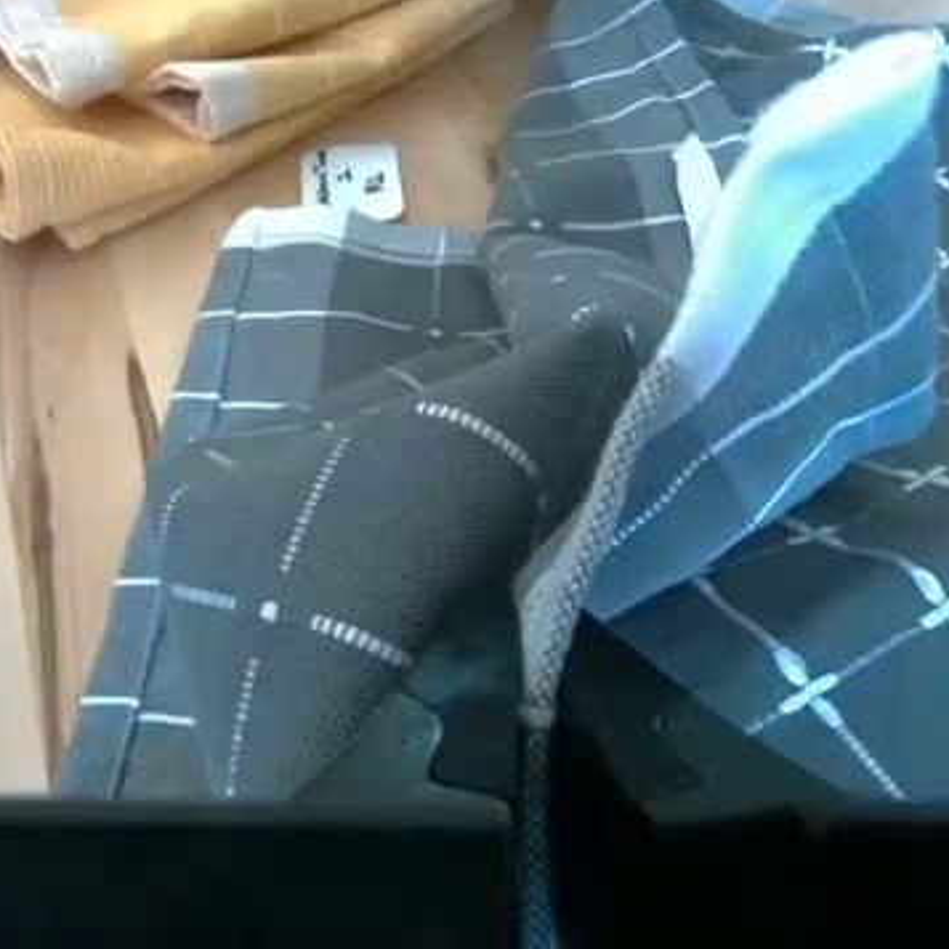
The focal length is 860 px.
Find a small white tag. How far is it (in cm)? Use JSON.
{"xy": [352, 179], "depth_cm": 30.5}
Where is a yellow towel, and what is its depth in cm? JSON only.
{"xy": [38, 166], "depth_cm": 26.6}
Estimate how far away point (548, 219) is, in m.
0.26
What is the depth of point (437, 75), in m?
0.34
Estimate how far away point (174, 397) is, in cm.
24.0
